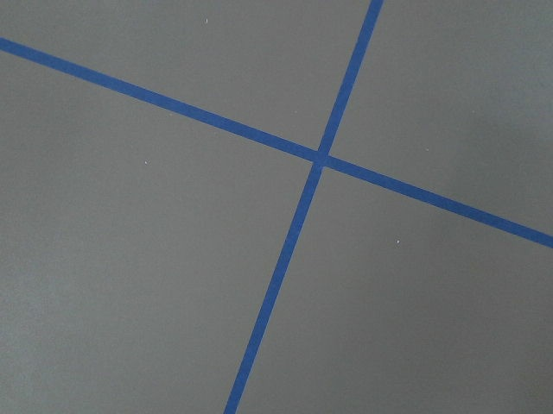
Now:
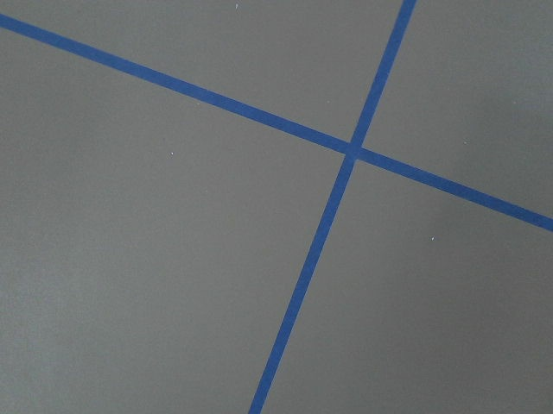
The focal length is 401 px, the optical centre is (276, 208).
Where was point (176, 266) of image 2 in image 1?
[151, 272]
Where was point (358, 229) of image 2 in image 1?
[326, 234]
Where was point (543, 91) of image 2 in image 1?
[500, 100]
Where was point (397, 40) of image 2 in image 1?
[361, 53]
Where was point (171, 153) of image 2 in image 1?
[145, 162]
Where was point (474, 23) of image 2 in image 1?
[434, 36]
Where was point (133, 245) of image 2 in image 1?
[109, 252]
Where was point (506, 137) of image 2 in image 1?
[466, 144]
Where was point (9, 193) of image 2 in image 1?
out of view
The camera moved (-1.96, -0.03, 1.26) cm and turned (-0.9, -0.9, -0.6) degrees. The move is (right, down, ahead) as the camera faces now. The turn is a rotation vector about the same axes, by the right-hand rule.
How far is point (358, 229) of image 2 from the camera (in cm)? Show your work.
Match in image 1: (326, 234)
Lens distortion: small
Corrected for the turn = (326, 234) rotated by (0.9, 0.9, 0.6) degrees = (332, 228)
Disparity in x = 332 - 358 = -26 px
Pixels from centre = 332 - 276 = 56 px
Depth = (focal length * move right - pixels from centre * move ahead) / disparity = (401 * (-1.96) - 56 * 1.26) / (-26) = (-785.96 - 70.56) / (-26) = -856.52 / (-26) = 32.9 cm
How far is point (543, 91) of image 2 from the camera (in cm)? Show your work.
Match in image 1: (500, 100)
Lens distortion: small
Corrected for the turn = (500, 100) rotated by (0.9, 0.9, 0.6) degrees = (511, 95)
Disparity in x = 511 - 543 = -32 px
Pixels from centre = 511 - 276 = 235 px
Depth = (focal length * move right - pixels from centre * move ahead) / disparity = (401 * (-1.96) - 235 * 1.26) / (-32) = (-785.96 - 296.1) / (-32) = -1082.06 / (-32) = 33.8 cm
